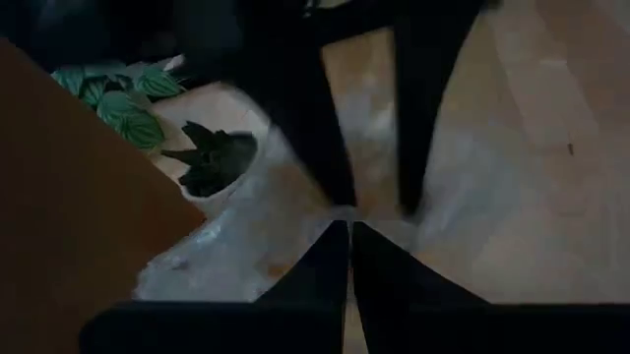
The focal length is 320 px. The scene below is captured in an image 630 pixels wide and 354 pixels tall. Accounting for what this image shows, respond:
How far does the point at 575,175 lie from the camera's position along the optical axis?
8.08 inches

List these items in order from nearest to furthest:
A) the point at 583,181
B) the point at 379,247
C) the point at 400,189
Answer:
the point at 379,247 → the point at 400,189 → the point at 583,181

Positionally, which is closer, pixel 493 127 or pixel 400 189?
pixel 400 189

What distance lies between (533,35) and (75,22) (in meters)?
0.359

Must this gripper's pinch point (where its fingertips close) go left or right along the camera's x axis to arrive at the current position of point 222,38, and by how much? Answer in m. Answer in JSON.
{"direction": "left", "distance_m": 0.039}

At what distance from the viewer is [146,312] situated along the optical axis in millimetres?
34

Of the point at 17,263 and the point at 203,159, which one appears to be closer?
the point at 17,263

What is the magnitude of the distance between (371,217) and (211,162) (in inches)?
5.00

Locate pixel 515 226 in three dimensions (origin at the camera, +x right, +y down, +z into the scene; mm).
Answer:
(126, 30, 201)

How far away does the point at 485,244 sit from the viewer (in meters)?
0.202

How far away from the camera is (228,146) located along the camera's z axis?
9.31 inches

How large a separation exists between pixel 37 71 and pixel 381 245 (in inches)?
9.64

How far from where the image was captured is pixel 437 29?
0.083m

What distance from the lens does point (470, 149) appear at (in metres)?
0.251

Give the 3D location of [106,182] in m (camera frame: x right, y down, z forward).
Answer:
(-0.153, 0.002, 0.230)

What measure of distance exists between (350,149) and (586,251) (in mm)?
188

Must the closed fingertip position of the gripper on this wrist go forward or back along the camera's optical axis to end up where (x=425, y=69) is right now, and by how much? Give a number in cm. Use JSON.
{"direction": "back", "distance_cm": 2.0}

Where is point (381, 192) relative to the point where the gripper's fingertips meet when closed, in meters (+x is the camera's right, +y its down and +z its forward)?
(0.042, -0.009, 0.151)

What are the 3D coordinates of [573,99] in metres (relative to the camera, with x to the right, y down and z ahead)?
(0.195, -0.061, 0.241)

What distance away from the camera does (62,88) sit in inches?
8.48

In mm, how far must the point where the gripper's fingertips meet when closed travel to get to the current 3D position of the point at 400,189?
26

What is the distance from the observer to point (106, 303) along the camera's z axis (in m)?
0.208

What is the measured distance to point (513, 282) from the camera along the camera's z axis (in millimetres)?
182

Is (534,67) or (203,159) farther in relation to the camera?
(534,67)

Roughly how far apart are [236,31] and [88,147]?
0.190 meters

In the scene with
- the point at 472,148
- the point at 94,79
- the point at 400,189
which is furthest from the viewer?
the point at 94,79

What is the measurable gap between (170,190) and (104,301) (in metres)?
0.108
